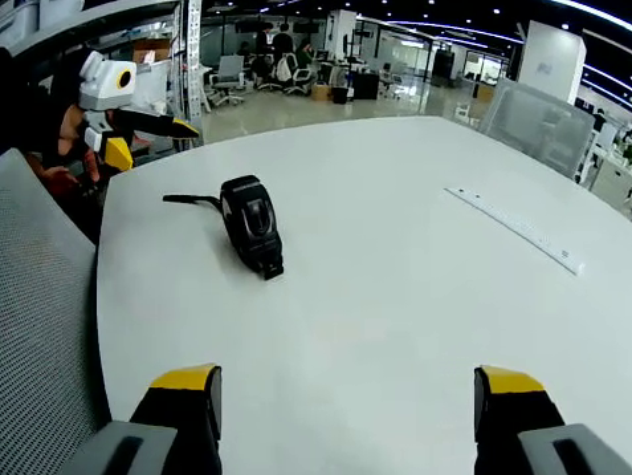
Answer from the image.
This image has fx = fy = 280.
Let me know the depth of the surface at (551, 139). Roughly is fine.
Roughly 72cm
Need the farther of the surface at (301, 88) and the surface at (457, 159) from the camera.
The surface at (301, 88)
How far off is the surface at (469, 234) from whoever took this picture? Roughly is fine.
Roughly 37cm
Compute the depth of the surface at (302, 207) in camera coordinates. Roughly is fine.
Roughly 41cm
If I'm looking through this camera, how far away is the surface at (142, 59)? Roughly is fine.
Roughly 91cm
